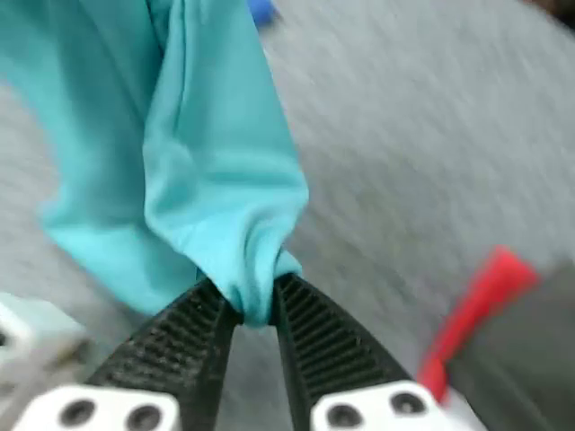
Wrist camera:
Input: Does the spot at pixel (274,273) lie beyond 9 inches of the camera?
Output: Nope
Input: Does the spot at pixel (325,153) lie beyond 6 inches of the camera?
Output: Yep
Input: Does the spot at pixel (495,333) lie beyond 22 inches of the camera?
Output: Nope
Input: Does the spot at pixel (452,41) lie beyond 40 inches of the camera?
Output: Nope
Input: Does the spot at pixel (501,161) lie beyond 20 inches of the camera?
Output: Nope
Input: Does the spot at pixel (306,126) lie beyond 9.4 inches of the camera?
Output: Yep
